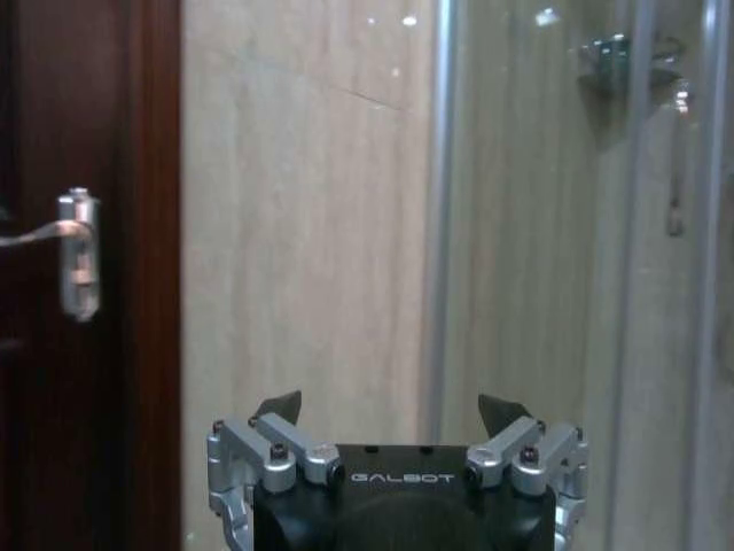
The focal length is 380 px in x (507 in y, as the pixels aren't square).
The camera is separated from the point at column 119, row 287 by 571mm.
The point at column 707, row 29 is at a depth of 487mm.
Relative to the camera, the point at column 26, row 411 sits at a depth of 526mm.
The camera is separated from the point at column 223, row 385 by 587mm.
Going straight from the point at column 119, row 287 to the point at column 205, row 164 covers 196mm.
